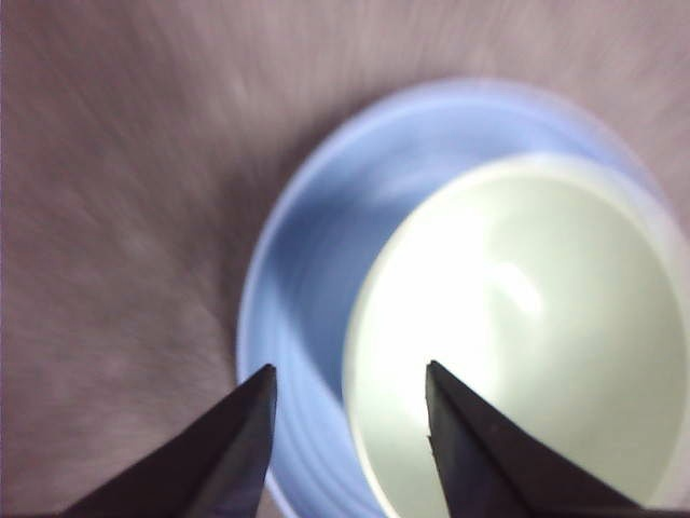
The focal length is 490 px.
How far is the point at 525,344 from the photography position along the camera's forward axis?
22.3cm

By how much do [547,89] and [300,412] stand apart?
189mm

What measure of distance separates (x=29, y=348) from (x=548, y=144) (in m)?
0.217

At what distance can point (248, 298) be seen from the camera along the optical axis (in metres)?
0.168

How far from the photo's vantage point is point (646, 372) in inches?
7.71

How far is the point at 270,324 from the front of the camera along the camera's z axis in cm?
17.8

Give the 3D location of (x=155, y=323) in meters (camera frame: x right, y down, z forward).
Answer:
(-0.074, 0.024, 0.184)

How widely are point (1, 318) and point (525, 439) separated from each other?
0.574 feet

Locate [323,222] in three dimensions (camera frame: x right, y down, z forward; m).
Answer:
(-0.011, -0.014, 0.190)

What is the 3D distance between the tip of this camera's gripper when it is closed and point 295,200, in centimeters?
7.5

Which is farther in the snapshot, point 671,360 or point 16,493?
point 671,360

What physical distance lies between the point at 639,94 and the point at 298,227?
19.8 centimetres

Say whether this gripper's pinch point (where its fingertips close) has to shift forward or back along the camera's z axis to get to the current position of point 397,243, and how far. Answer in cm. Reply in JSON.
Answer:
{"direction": "forward", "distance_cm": 2.9}

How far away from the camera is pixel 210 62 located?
7.71 inches

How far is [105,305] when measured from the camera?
18.0cm

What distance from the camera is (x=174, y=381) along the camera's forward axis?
18.4 centimetres

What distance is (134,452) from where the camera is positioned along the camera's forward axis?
0.179m

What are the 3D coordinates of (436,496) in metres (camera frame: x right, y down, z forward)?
(0.029, 0.083, 0.173)

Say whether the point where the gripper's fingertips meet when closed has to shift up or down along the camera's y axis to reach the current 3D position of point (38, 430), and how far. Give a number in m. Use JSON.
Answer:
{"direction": "down", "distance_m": 0.030}

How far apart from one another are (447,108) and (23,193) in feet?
0.526

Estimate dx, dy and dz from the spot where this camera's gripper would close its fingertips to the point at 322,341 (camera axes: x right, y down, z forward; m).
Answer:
(-0.013, 0.003, 0.070)

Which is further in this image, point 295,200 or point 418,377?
point 418,377

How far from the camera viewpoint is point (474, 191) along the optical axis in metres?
0.167

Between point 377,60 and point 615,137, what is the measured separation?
0.420 ft

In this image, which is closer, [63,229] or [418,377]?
[63,229]
